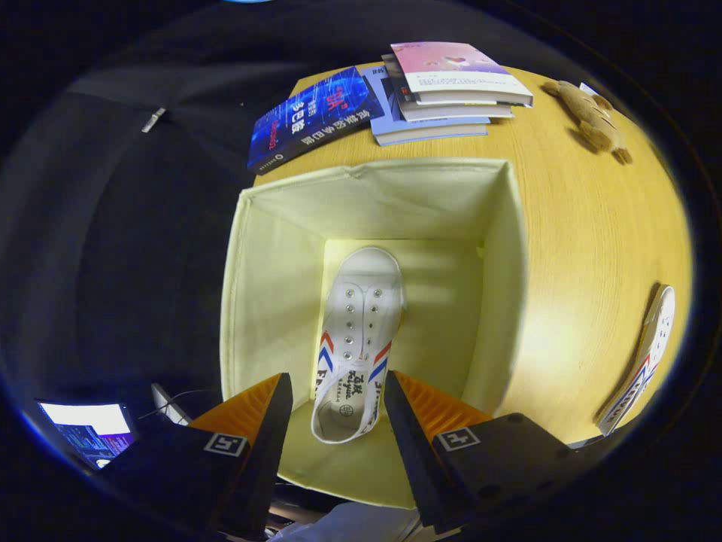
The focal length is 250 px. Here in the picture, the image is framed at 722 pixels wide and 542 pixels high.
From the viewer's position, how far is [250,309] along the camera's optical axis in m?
0.192

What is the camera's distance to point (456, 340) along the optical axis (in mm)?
254

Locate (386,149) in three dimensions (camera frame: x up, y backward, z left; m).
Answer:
(0.211, -0.332, -0.042)

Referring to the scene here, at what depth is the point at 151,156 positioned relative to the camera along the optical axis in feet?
1.587

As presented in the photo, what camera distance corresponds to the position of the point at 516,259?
120mm

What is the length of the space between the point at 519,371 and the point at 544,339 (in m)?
0.053

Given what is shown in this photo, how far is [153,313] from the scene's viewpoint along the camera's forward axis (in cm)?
59.0

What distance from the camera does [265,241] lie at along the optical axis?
0.206m

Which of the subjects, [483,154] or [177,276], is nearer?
[483,154]

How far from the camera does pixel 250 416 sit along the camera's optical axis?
0.084 m

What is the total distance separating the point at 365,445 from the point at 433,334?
0.526 feet

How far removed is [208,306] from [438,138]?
0.907 metres

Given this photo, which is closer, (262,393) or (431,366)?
(262,393)

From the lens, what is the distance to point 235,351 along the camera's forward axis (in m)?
0.173

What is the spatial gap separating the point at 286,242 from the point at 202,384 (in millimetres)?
962

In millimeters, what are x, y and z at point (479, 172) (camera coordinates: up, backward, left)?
(64, -118, -68)

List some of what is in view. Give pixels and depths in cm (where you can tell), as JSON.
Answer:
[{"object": "table", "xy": [587, 241]}, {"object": "open box", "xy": [271, 248], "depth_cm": 21.5}, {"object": "plush toy", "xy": [591, 117]}, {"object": "box we see books", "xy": [392, 94]}]
